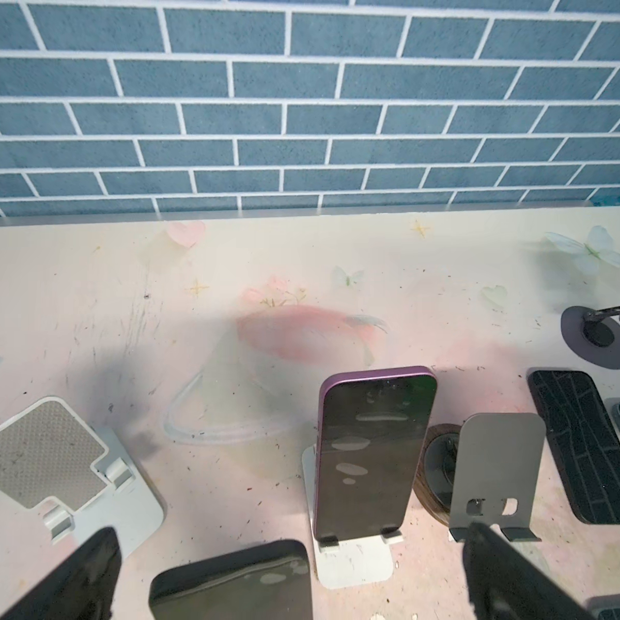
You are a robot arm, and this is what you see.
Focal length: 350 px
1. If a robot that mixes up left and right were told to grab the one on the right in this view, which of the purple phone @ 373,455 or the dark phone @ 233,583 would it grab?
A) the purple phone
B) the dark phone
B)
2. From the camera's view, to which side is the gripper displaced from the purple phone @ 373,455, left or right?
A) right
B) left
B)
